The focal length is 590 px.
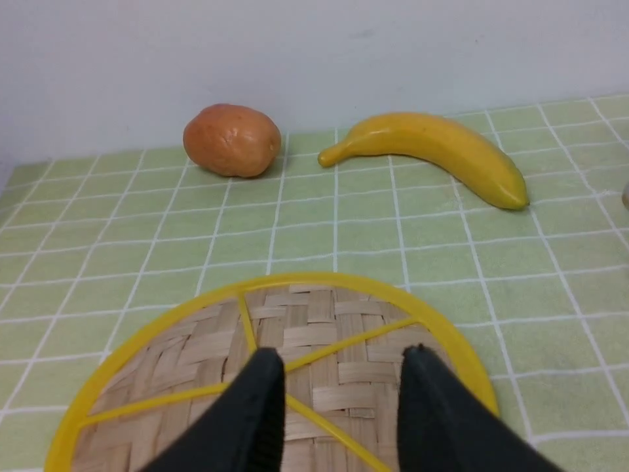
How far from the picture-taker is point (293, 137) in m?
0.56

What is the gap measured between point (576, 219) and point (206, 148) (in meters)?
0.29

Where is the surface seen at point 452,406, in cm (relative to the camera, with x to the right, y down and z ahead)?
(2.1, 2.6, 9.0)

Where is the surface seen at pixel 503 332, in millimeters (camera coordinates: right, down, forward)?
(105, 53, 326)

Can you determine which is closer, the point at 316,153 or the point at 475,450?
the point at 475,450

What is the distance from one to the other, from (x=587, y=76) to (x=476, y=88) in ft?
0.33

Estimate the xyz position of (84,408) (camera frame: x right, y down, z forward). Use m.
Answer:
(-0.118, 0.089, 0.309)

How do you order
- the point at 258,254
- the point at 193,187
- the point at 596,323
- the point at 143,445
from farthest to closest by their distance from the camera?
the point at 193,187 → the point at 258,254 → the point at 596,323 → the point at 143,445

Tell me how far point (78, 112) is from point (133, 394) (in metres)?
0.34

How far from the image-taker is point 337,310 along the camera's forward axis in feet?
1.10

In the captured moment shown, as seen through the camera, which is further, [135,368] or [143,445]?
[135,368]

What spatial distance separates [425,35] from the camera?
51.3cm

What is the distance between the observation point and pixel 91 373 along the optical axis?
1.127 ft

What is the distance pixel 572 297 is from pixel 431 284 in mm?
81

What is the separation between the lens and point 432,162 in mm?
481

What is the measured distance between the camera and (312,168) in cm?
50.6

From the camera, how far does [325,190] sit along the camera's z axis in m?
0.47

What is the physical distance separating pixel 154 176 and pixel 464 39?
29.8 centimetres

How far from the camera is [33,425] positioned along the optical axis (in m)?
0.32

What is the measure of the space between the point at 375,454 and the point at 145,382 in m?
0.13

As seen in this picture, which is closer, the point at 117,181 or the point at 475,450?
the point at 475,450

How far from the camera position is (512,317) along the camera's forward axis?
334 millimetres

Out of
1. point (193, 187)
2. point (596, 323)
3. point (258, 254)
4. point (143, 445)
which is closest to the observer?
point (143, 445)
